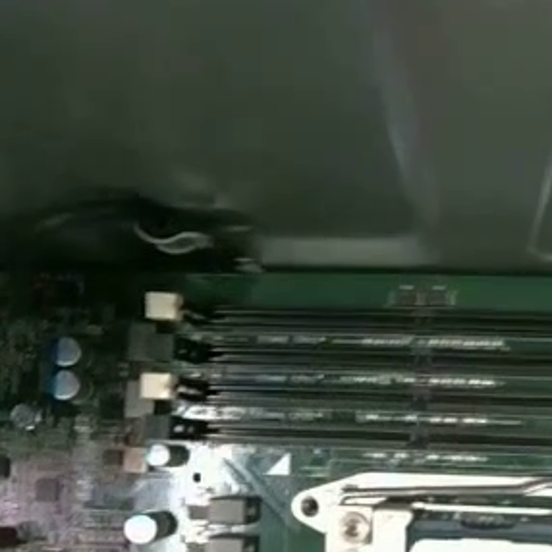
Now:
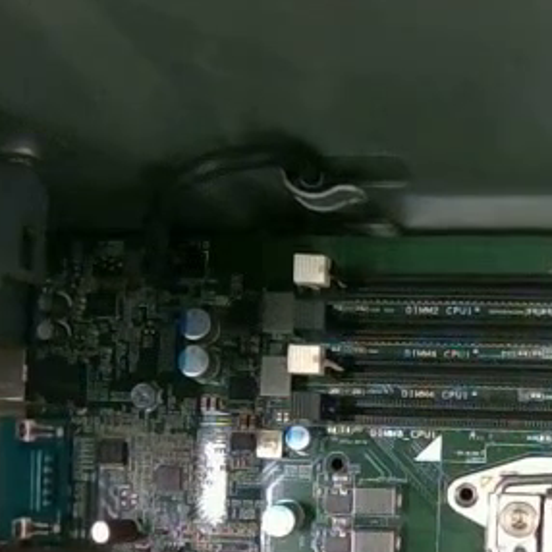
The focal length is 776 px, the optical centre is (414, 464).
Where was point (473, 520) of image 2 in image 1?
[316, 528]
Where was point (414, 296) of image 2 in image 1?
[264, 327]
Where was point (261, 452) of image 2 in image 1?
[128, 467]
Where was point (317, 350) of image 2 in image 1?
[167, 377]
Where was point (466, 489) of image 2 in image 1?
[310, 500]
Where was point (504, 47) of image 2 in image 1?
[270, 136]
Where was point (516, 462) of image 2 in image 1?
[354, 476]
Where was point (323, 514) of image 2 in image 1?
[184, 522]
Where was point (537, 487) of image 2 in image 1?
[372, 499]
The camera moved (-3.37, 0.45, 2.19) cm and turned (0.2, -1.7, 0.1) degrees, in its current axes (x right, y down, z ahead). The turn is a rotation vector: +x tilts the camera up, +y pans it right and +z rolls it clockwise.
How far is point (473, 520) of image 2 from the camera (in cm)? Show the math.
Match in image 1: (316, 528)
Lens distortion: small
With the camera's turn undone = (316, 528) rotated by (-0.2, 1.7, -0.1) degrees = (339, 531)
Parallax in x = 339 - 473 = -134 px
Pixels from centre = 339 - 414 = -75 px
Depth = (focal length * move right - pixels from centre * move ahead) / parallax = (776 * (-3.37) - (-75) * 2.19) / (-134) = (-2615.12 - (-164.25)) / (-134) = -2450.87 / (-134) = 18.3 cm
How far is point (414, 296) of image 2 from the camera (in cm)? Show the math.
Match in image 1: (264, 327)
Lens distortion: small
With the camera's turn undone = (264, 327) rotated by (-0.2, 1.7, -0.1) degrees = (288, 331)
Parallax in x = 288 - 414 = -126 px
Pixels from centre = 288 - 414 = -126 px
Depth = (focal length * move right - pixels from centre * move ahead) / parallax = (776 * (-3.37) - (-126) * 2.19) / (-126) = (-2615.12 - (-275.94)) / (-126) = -2339.18 / (-126) = 18.6 cm
